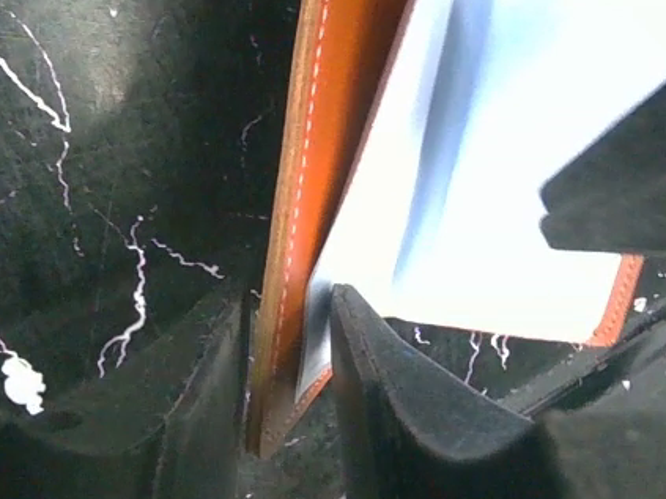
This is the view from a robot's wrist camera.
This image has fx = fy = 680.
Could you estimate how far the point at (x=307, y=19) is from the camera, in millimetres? 103 millimetres
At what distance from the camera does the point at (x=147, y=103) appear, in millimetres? 148 millimetres
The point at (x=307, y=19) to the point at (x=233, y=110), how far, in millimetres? 59 millimetres
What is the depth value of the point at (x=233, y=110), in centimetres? 15.9 centimetres
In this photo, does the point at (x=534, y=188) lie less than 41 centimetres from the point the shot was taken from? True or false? true
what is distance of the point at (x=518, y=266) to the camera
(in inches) 7.2 inches
